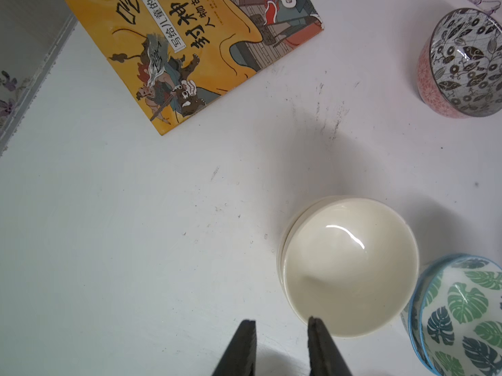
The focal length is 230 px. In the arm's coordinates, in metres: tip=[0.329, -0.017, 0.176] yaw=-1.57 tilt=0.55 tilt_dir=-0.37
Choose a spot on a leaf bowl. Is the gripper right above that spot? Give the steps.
Leaf bowl: at (469, 319)
Where the gripper would land: (251, 253)
Offset right in the picture ≈ 0.250 m
Offset up in the picture ≈ -0.074 m
Picture right, in the arm's axes = (cos(yaw), sin(yaw)) = (cos(-1.57), sin(-1.57)) = (0.001, -1.000)
Picture up, in the arm's axes = (-sin(yaw), cos(yaw)) = (1.000, 0.001)
Move = offset right × picture right + offset up × picture up = 0.250 × (0.001, -1.000) + (-0.074) × (1.000, 0.001) = (-0.074, -0.250) m
Goal = tip + move = (0.329, -0.017) + (-0.074, -0.250) = (0.255, -0.267) m
Distance to move = √((-0.074)² + (-0.250)²) = 0.261 m
Lined up (within 0.02 m)? 0.261 ≥ 0.02, so no
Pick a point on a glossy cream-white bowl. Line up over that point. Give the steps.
Glossy cream-white bowl: at (349, 258)
Where the gripper would land: (251, 253)
Offset right in the picture ≈ 0.100 m
Offset up in the picture ≈ -0.002 m
Picture right, in the arm's axes = (cos(yaw), sin(yaw)) = (cos(-1.57), sin(-1.57)) = (0.001, -1.000)
Picture up, in the arm's axes = (-sin(yaw), cos(yaw)) = (1.000, 0.001)
Move = offset right × picture right + offset up × picture up = 0.100 × (0.001, -1.000) + (-0.002) × (1.000, 0.001) = (-0.002, -0.100) m
Goal = tip + move = (0.329, -0.017) + (-0.002, -0.100) = (0.327, -0.117) m
Distance to move = √((-0.002)² + (-0.100)²) = 0.100 m
Lined up to begin with (within 0.02 m)? 0.100 ≥ 0.02, so no
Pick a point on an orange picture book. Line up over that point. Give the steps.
Orange picture book: at (183, 49)
Where the gripper would land: (251, 253)
Offset right in the picture ≈ -0.073 m
Offset up in the picture ≈ 0.207 m
Picture right, in the arm's axes = (cos(yaw), sin(yaw)) = (cos(-1.57), sin(-1.57)) = (0.001, -1.000)
Picture up, in the arm's axes = (-sin(yaw), cos(yaw)) = (1.000, 0.001)
Move = offset right × picture right + offset up × picture up = -0.073 × (0.001, -1.000) + 0.207 × (1.000, 0.001) = (0.207, 0.073) m
Goal = tip + move = (0.329, -0.017) + (0.207, 0.073) = (0.536, 0.056) m
Distance to move = √(0.207² + 0.073²) = 0.219 m
Lined up to begin with (within 0.02 m)? 0.219 ≥ 0.02, so no
